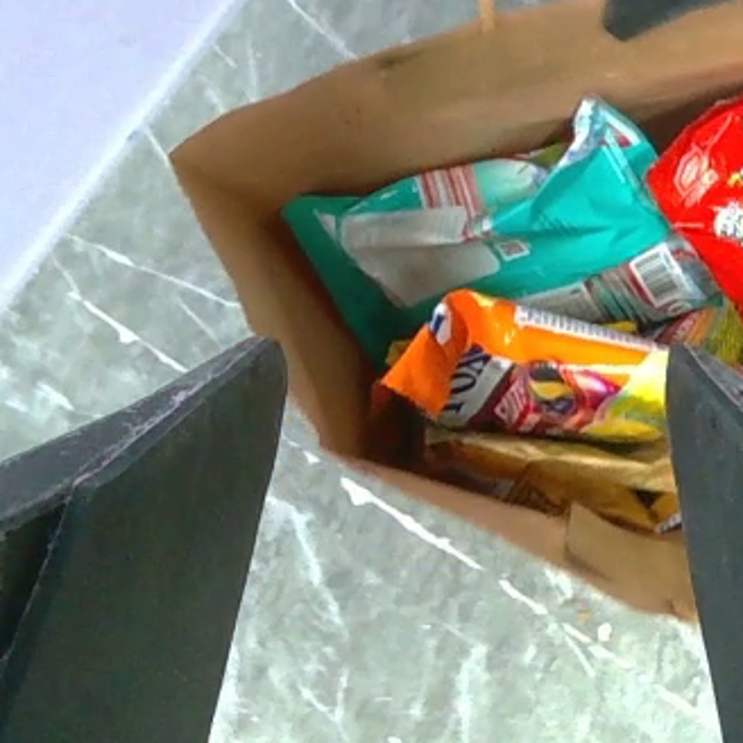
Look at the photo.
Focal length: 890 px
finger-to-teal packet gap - 23.2 centimeters
